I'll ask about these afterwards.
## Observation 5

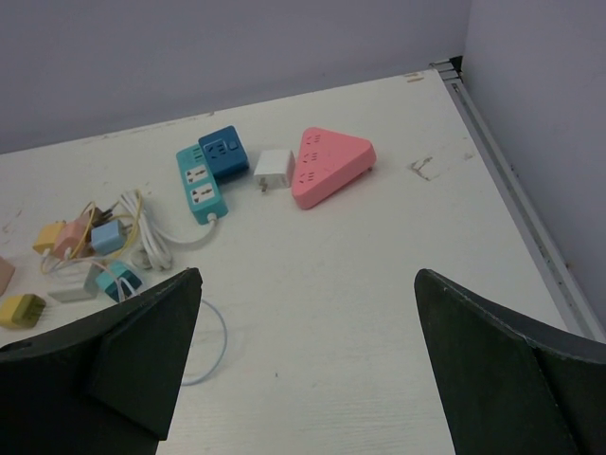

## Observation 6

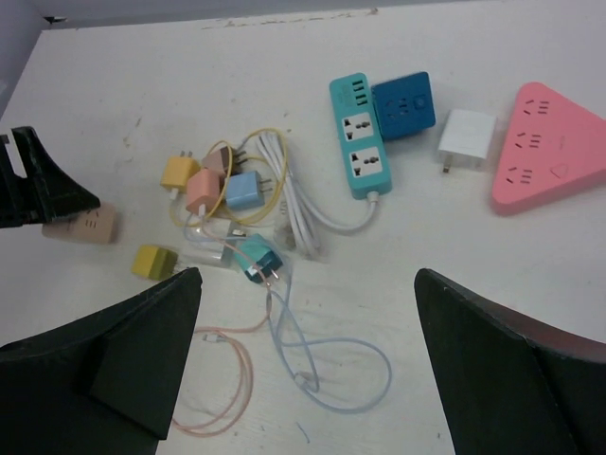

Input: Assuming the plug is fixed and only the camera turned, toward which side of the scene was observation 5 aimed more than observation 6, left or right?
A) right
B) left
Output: A
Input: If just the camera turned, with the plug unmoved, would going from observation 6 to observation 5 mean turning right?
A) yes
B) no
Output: A
